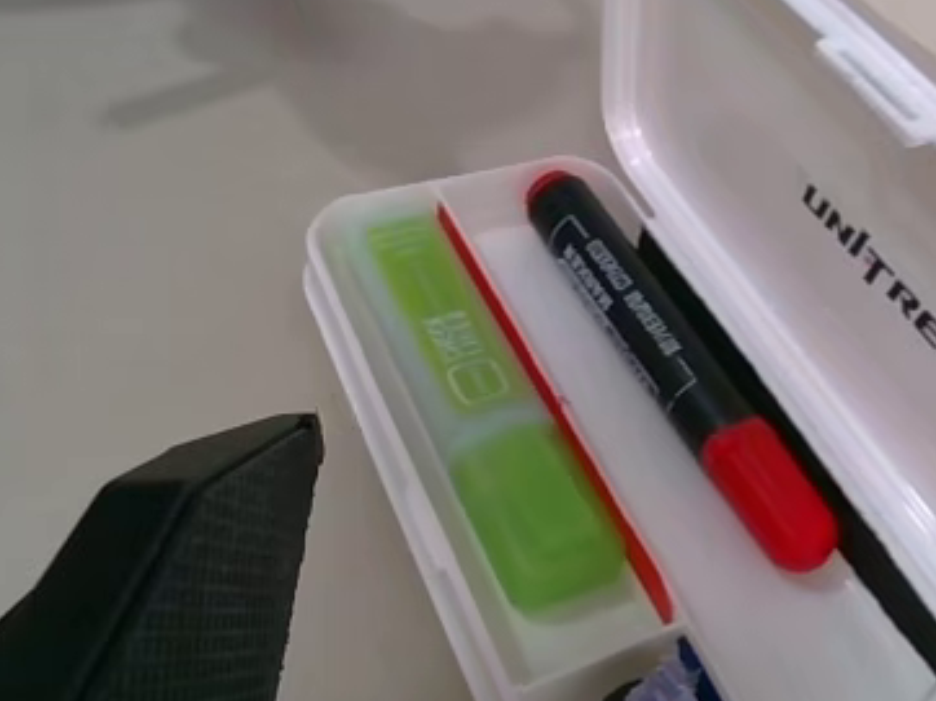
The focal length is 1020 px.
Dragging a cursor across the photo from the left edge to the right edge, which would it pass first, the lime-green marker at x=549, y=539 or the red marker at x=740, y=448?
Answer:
the lime-green marker
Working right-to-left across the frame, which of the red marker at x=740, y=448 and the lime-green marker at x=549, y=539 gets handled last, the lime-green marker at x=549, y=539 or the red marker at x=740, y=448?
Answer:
the lime-green marker
